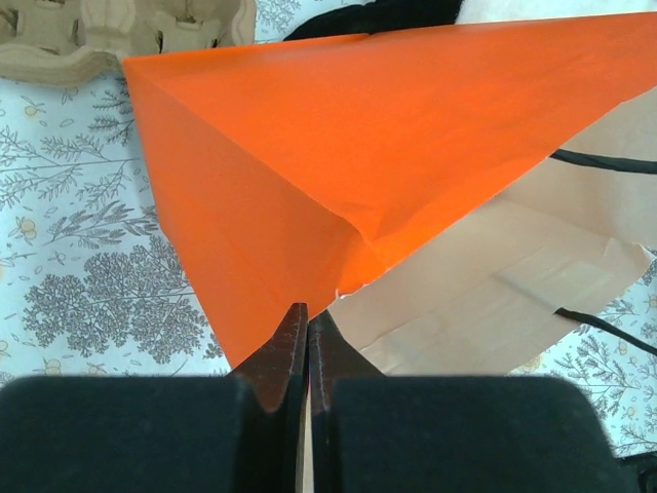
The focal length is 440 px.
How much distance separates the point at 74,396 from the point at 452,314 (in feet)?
1.384

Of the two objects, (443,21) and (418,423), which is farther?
(443,21)

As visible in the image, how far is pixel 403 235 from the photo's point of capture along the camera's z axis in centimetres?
12.5

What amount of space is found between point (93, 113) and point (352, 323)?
292 mm

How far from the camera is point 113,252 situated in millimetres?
367

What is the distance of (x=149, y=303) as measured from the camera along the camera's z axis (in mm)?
370

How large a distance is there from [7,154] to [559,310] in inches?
20.96

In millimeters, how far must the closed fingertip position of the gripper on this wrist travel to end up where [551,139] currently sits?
101

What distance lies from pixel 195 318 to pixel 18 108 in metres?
0.230

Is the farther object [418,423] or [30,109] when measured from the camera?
[30,109]

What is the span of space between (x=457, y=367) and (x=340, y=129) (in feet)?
1.030

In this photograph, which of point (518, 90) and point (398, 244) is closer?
point (398, 244)

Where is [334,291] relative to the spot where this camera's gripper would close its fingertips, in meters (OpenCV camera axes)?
(0.008, -0.007, -0.017)

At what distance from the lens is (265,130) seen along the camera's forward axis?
17.3 centimetres

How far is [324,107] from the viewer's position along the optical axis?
0.603 feet

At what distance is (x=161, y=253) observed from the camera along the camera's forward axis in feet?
1.237

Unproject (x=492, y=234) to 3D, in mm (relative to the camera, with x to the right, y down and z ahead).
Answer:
(163, -12, 445)

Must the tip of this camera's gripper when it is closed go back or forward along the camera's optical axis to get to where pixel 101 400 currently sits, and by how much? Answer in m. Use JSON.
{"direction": "back", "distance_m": 0.116}

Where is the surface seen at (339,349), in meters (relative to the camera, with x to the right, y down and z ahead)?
(0.002, 0.023, 0.099)

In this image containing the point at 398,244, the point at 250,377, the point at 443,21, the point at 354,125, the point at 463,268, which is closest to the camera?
the point at 250,377

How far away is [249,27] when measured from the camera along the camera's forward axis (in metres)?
0.343

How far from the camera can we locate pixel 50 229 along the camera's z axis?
35.7 cm

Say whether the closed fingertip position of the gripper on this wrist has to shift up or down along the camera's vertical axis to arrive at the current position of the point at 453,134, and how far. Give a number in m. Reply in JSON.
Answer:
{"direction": "up", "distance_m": 0.061}

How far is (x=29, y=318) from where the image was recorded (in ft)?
1.136

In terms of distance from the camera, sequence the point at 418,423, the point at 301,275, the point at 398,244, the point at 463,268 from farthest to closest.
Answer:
the point at 463,268
the point at 301,275
the point at 398,244
the point at 418,423

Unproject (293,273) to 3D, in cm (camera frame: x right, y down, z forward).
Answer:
(-1.2, 0.9, 15.2)

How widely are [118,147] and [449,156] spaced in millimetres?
323
